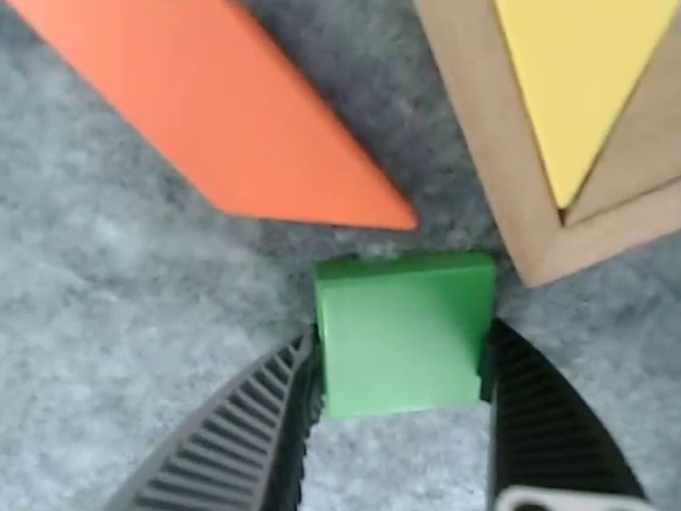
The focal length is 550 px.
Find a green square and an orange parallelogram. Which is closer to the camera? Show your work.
Green square: at (402, 332), depth ≈ 10.9 cm
Orange parallelogram: at (221, 114), depth ≈ 8.8 cm
Depths: 8.8 < 10.9
Closer to the camera: orange parallelogram
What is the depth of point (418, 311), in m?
0.108
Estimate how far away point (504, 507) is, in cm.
7.4
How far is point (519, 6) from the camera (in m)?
0.084
